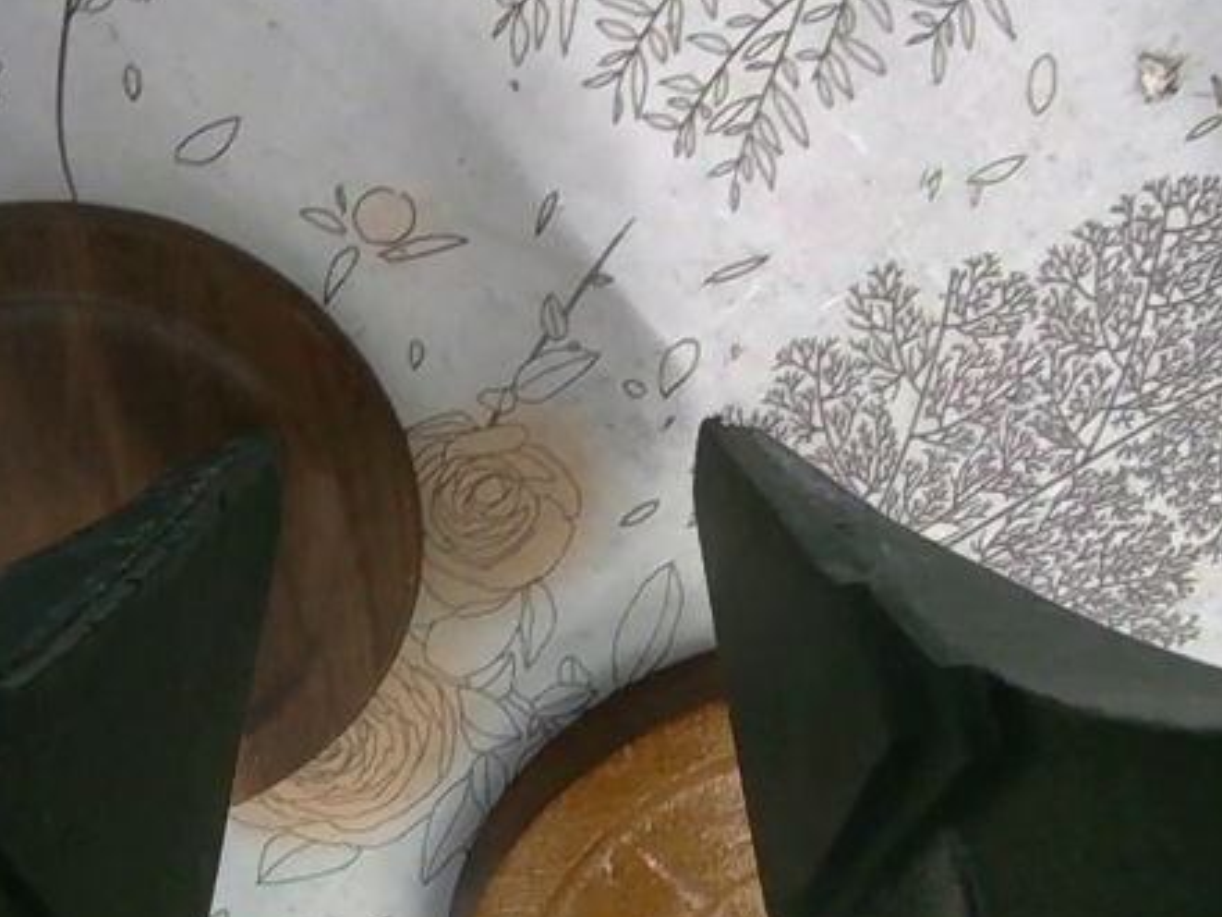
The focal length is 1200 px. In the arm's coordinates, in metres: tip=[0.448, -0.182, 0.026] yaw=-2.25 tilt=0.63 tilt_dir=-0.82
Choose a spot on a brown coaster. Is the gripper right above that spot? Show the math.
Brown coaster: at (608, 860)
Going straight down, the gripper lands at: (480, 423)
Offset right in the image: about 0.017 m
Offset up in the image: about -0.066 m
Image right, in the arm's axes = (cos(yaw), sin(yaw)) = (cos(-2.25), sin(-2.25)) = (-0.628, -0.778)
Image up, in the arm's axes = (-sin(yaw), cos(yaw)) = (0.778, -0.628)
Move = offset right * image right + offset up * image up = 0.017 * (-0.628, -0.778) + (-0.066) * (0.778, -0.628) = (-0.062, 0.028) m
Goal = tip + move = (0.448, -0.182) + (-0.062, 0.028) = (0.386, -0.154) m
Length of the move = sqrt((-0.062)^2 + 0.028^2) = 0.068 m
Lined up (within 0.02 m)? 0.068 >= 0.02, so no
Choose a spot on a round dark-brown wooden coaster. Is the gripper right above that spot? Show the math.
Round dark-brown wooden coaster: at (29, 353)
Going straight down, the gripper lands at: (480, 423)
Offset right in the image: about -0.056 m
Offset up in the image: about 0.012 m
Image right, in the arm's axes = (cos(yaw), sin(yaw)) = (cos(-2.25), sin(-2.25)) = (-0.628, -0.778)
Image up, in the arm's axes = (-sin(yaw), cos(yaw)) = (0.778, -0.628)
Move = offset right * image right + offset up * image up = -0.056 * (-0.628, -0.778) + 0.012 * (0.778, -0.628) = (0.045, 0.036) m
Goal = tip + move = (0.448, -0.182) + (0.045, 0.036) = (0.493, -0.146) m
Length of the move = sqrt(0.045^2 + 0.036^2) = 0.058 m
Lined up (within 0.02 m)? 0.058 >= 0.02, so no
